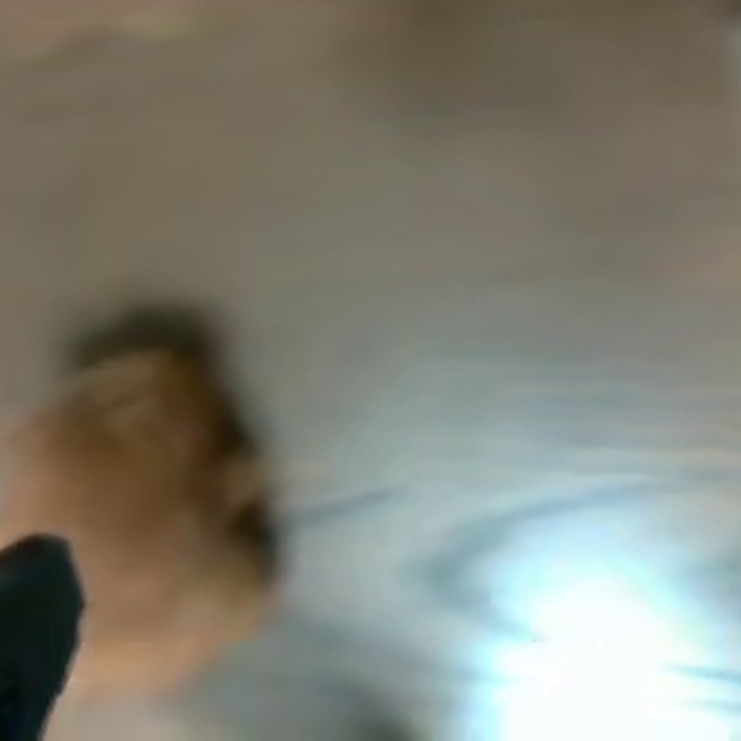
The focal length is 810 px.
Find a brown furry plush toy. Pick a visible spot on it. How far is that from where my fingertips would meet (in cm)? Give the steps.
Where the fingertips would meet: at (411, 582), depth ≈ 9.5 cm
Brown furry plush toy: at (134, 470), depth ≈ 25.0 cm
Forward = object depth - fingertip depth = 25.0 - 9.5 = 15.5 cm
Right of the fingertips ≈ -8.8 cm
Down from the fingertips ≈ 2.0 cm
Straight-line distance = √(forward² + right² + down²) = √(15.5² + (-8.8)² + 2.0²) = 17.9 cm
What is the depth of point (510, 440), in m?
0.308
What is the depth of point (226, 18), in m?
0.308
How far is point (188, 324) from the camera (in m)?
0.318
